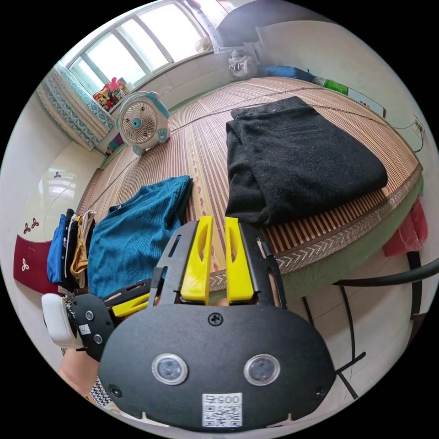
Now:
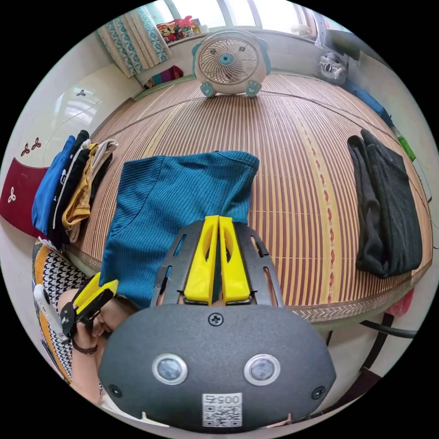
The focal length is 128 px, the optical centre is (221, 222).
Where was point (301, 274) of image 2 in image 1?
hidden
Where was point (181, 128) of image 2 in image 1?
[126, 188]
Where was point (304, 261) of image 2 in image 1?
hidden
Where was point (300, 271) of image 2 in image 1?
hidden
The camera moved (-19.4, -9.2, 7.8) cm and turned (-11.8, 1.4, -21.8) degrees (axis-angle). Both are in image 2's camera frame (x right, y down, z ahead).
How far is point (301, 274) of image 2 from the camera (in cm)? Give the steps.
Same point in image 1: hidden, so can't triangulate
Depth by eye: about 14.9 cm
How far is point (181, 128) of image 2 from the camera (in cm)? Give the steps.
Same point in image 1: (126, 188)
Lens distortion: too large to triangulate
Depth by eye: about 29.3 cm
